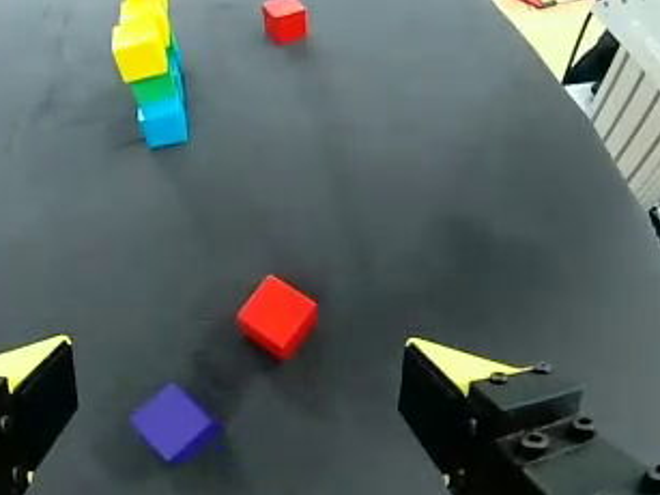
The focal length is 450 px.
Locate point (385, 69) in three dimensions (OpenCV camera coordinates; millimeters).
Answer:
(51, -146, 358)

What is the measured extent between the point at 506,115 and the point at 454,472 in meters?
0.315

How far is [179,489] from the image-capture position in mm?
211

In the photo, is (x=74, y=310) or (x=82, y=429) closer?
(x=82, y=429)

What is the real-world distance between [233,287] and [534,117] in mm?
271

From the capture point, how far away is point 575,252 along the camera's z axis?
0.924 feet

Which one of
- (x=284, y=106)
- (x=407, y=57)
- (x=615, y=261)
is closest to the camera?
(x=615, y=261)

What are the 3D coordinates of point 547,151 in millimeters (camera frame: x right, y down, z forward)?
(173, -67, 321)

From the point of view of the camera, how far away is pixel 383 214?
0.293 m

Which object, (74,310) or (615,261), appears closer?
(74,310)

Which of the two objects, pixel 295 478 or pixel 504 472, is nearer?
pixel 504 472

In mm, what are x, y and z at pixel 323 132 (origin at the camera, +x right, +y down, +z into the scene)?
(-4, -84, 325)

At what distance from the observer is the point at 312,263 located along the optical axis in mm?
277

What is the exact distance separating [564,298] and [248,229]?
212 mm

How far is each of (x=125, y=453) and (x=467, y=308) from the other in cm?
21.2

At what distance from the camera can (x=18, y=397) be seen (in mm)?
67

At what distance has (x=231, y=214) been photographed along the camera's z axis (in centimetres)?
29.0

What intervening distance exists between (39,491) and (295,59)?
377mm

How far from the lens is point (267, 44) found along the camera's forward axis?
0.373m

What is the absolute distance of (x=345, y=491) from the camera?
216 millimetres

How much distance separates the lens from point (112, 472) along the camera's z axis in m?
0.211

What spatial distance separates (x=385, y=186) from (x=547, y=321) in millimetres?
141

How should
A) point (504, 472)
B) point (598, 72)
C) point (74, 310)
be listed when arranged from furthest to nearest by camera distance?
point (598, 72)
point (74, 310)
point (504, 472)
